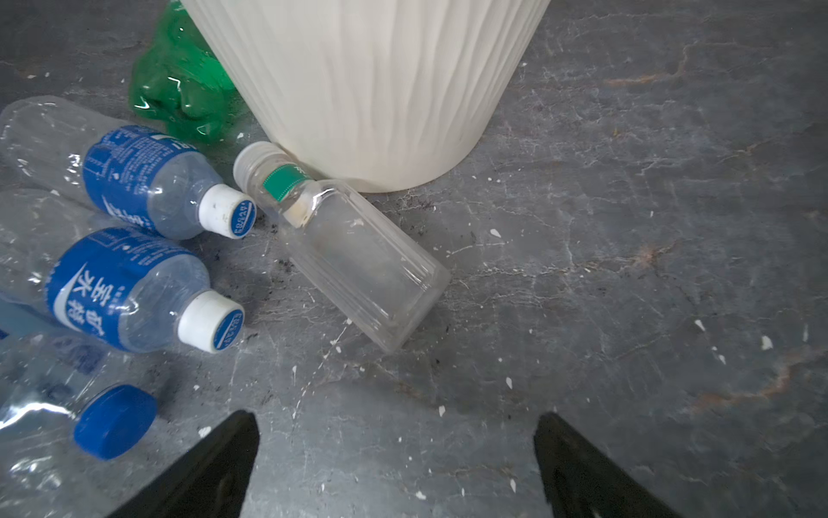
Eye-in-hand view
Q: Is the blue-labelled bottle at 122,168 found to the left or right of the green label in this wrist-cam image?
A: left
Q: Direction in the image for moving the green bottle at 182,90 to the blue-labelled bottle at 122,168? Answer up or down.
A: down
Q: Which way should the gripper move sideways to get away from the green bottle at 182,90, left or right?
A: right
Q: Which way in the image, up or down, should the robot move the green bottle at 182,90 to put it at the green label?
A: down
